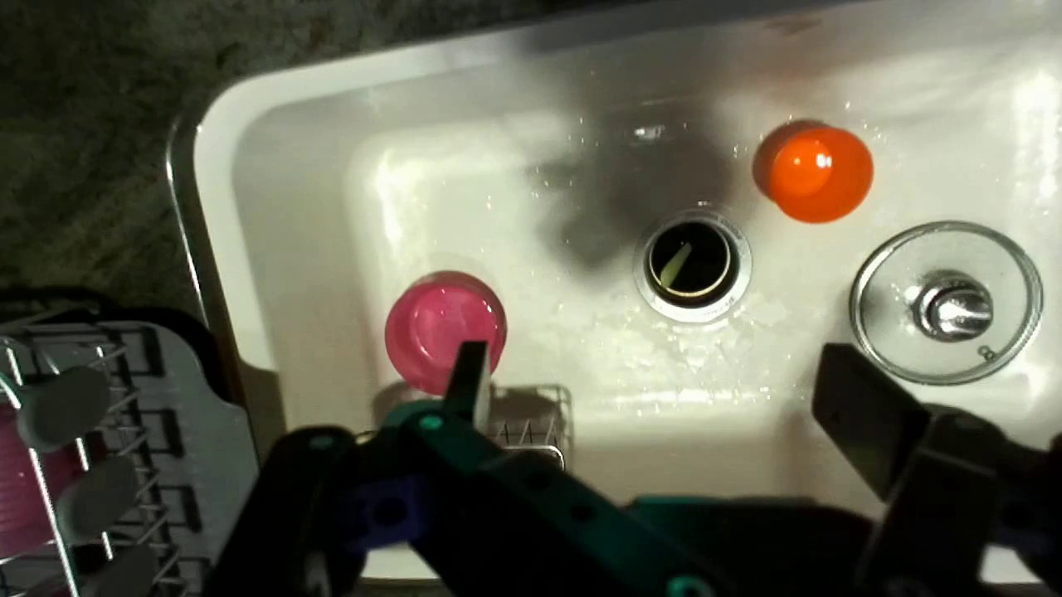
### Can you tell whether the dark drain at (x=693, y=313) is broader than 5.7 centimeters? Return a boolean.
true

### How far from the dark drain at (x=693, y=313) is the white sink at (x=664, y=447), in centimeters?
14.2 centimeters

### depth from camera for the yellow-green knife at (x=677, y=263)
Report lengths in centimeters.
60.6 centimeters

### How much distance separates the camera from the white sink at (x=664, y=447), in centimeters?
62.6 centimeters

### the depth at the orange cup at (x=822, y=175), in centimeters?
47.8 centimeters

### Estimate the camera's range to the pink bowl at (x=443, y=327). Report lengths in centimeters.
64.6 centimeters

